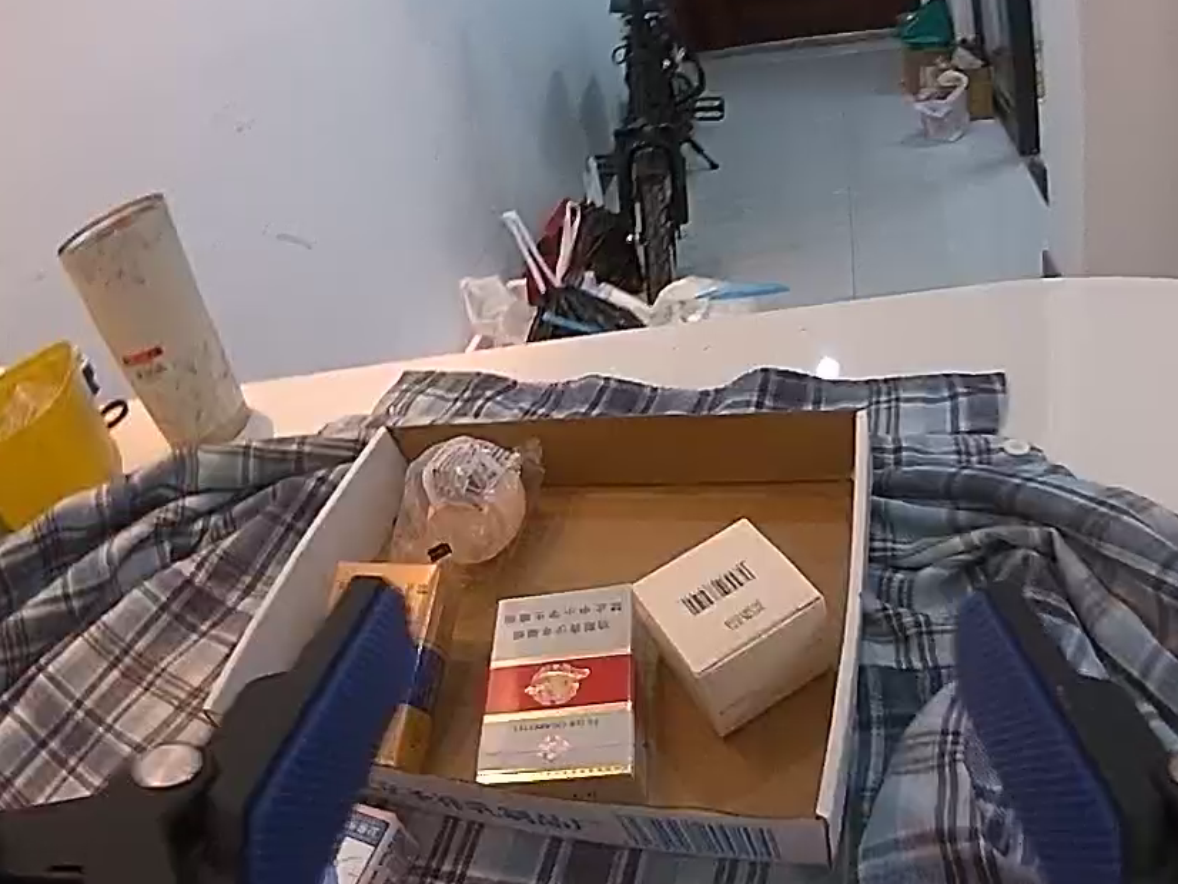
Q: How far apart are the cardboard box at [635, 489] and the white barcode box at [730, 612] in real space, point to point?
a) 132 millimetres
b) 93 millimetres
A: a
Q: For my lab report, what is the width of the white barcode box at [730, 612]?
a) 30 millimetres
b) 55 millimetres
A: b
